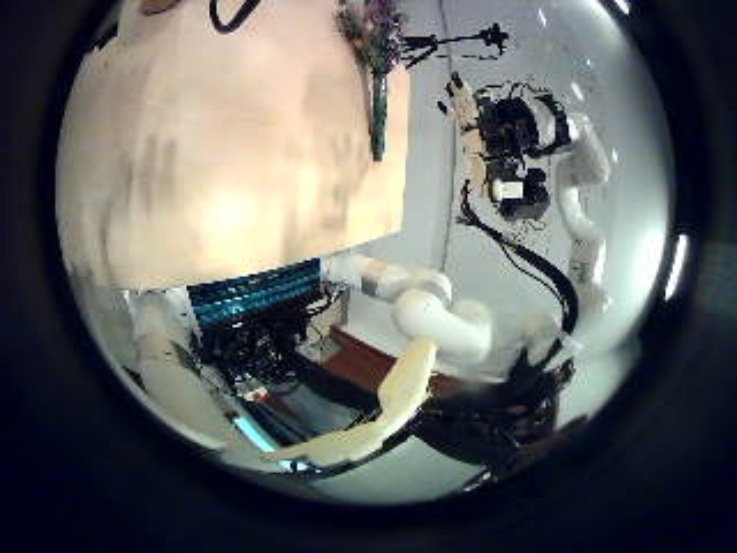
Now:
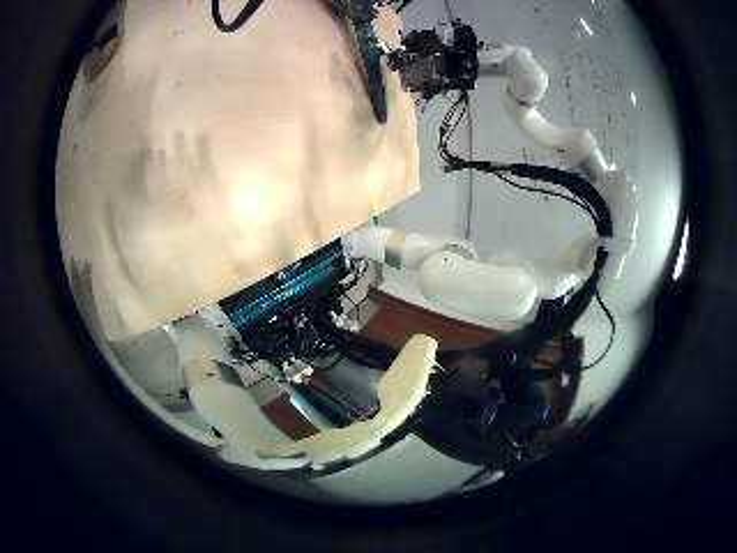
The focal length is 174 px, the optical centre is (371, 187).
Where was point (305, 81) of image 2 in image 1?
[321, 110]
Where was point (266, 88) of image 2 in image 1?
[289, 105]
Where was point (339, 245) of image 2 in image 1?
[317, 266]
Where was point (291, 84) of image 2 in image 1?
[310, 108]
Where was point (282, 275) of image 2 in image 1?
[257, 281]
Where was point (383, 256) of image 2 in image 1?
[360, 285]
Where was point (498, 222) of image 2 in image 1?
[471, 272]
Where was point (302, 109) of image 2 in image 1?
[314, 132]
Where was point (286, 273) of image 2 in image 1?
[262, 279]
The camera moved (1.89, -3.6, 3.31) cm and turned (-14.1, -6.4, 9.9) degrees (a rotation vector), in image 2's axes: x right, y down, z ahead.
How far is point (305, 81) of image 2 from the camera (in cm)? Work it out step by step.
Match in image 1: (321, 110)
Lens distortion: too large to triangulate
Estimated depth ~ 28.9 cm
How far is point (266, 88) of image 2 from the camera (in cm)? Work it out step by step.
Match in image 1: (289, 105)
Lens distortion: too large to triangulate
Estimated depth ~ 23.4 cm
